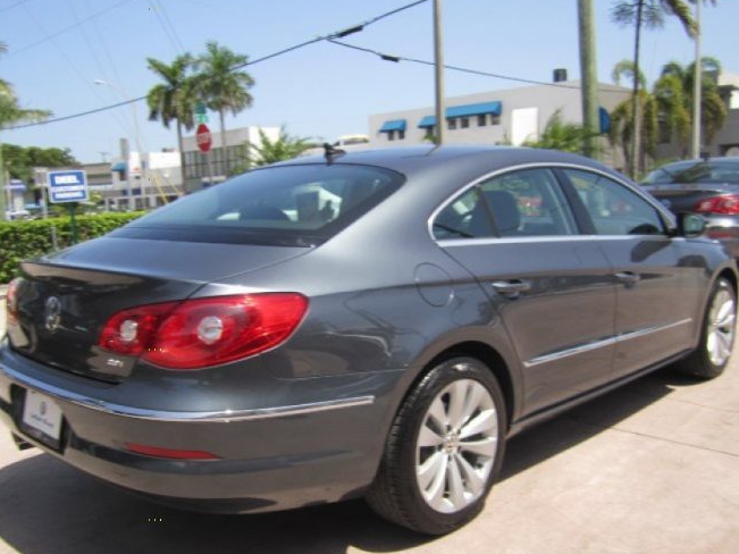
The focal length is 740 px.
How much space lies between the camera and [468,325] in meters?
2.96

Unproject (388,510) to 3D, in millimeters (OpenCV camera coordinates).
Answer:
(74, 896, 2842)

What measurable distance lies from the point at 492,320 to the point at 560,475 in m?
1.02

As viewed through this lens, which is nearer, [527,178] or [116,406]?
[116,406]

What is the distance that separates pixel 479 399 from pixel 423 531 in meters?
0.58

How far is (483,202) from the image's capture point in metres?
3.36

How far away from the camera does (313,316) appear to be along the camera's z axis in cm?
253

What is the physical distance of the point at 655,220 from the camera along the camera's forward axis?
4.58 metres

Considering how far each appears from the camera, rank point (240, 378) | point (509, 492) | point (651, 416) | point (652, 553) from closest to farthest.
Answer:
1. point (240, 378)
2. point (652, 553)
3. point (509, 492)
4. point (651, 416)

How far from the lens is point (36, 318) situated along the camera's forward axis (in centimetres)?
294

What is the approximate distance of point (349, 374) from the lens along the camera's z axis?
102 inches

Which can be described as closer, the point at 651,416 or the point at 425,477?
the point at 425,477

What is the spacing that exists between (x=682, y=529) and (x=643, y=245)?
5.66 ft

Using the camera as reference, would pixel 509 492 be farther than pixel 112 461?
Yes

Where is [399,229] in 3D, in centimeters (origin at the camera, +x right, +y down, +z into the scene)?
(12, -19, 294)

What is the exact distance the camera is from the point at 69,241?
42.6ft

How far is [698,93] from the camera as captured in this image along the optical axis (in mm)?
32390

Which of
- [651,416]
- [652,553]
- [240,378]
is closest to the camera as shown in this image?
[240,378]

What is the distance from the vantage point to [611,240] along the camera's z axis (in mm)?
3998

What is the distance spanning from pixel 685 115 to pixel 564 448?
36929 mm

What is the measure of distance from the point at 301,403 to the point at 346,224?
741 mm

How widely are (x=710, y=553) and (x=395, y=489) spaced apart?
1.25 m

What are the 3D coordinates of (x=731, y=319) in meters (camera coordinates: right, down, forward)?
(2.58, 0.30, 5.28)
